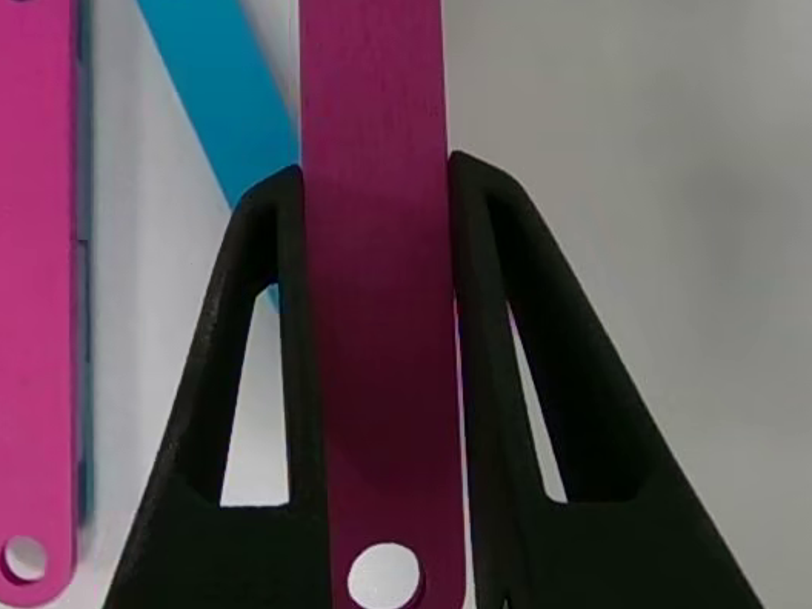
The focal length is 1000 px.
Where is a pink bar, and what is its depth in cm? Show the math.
Pixel: (372, 60)
Edges: (302, 170), (447, 163)
Size in pixels = sqrt((447 - 302)**2 + (170 - 163)**2) = 145 px
Real size ~ 1.8 cm
Depth = focal length * real size / size in pixels = 1000 * 1.8 / 145 = 12.4 cm
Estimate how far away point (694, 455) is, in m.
0.189
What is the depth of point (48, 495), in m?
0.191
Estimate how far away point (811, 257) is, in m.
0.187
